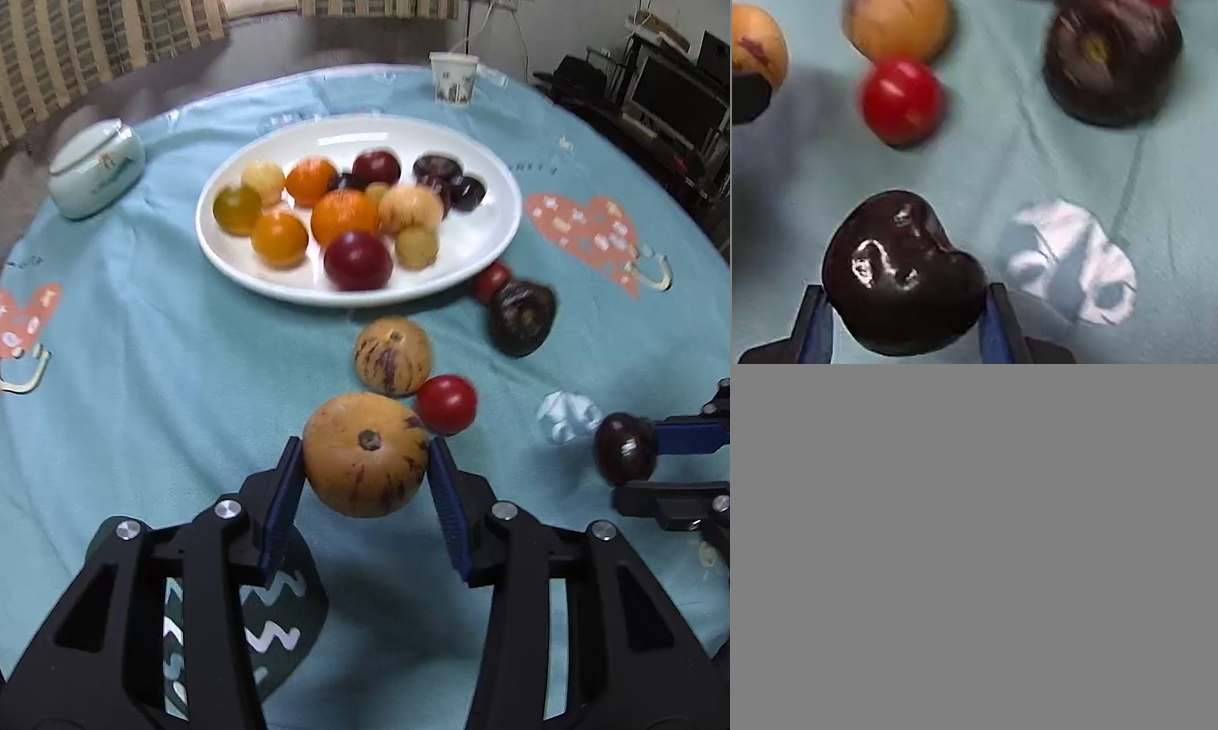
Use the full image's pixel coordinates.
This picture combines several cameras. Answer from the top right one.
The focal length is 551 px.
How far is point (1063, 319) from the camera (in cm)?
15.3
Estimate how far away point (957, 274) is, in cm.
11.0
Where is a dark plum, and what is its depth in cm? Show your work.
Pixel: (904, 285)
Edges: (846, 217), (952, 342)
Span in the image = √((952 − 846)² + (342 − 217)²) = 164 px
Actual span ≈ 3.5 cm
Depth = focal length × actual span / span in the image = 551 × 3.5 / 164 = 11.8 cm
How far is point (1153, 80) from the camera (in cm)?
15.4
